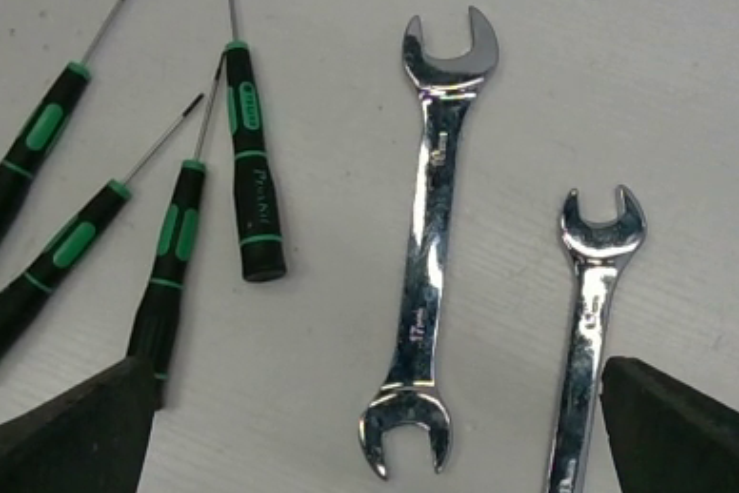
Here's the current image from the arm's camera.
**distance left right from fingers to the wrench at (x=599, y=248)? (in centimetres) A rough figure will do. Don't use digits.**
eight centimetres right

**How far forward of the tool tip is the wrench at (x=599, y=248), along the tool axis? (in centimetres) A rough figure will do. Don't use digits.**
eleven centimetres

